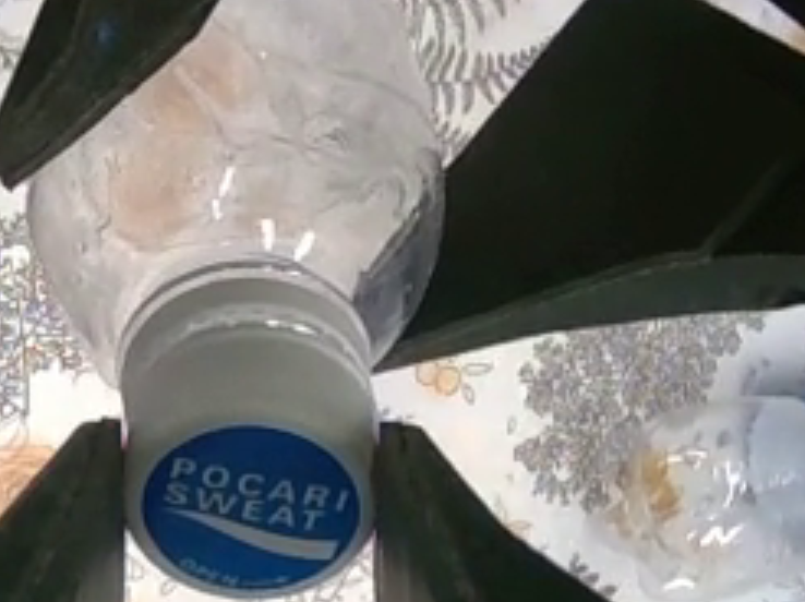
is the white cap thinner than 62 mm across Answer: Yes.
Which sits further from the lens, the white cap or the bottle at (240, 230)? Reply in plain English. Answer: Probably the bottle.
Work out how long the white cap is. Reply in plain English. Answer: Approximately 39 mm.
